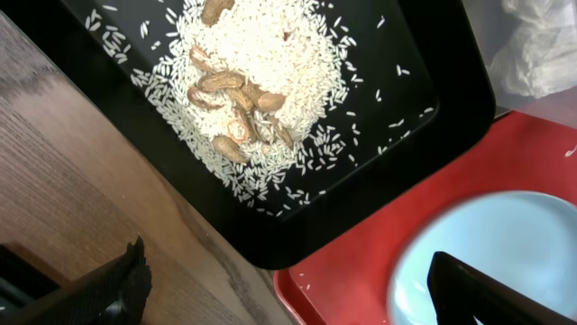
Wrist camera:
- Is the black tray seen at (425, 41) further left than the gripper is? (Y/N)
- N
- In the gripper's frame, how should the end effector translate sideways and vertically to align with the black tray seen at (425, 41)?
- The in-plane displacement from the gripper axis to the black tray seen at (425, 41) amounts to 9.0 centimetres to the right and 6.1 centimetres up.
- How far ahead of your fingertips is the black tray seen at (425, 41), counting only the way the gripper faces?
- The black tray seen at (425, 41) is 13.5 centimetres ahead.
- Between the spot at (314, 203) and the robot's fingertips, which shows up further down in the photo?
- The robot's fingertips are further down in the photo.
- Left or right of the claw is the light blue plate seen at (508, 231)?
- Right, I think.
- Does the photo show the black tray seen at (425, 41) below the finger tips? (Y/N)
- N.
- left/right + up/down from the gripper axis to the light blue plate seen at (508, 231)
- The sideways and vertical offset from the gripper's axis to the light blue plate seen at (508, 231) is 20.4 centimetres to the right and 10.3 centimetres down.
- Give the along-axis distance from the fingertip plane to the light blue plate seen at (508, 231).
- It's 14.4 centimetres.
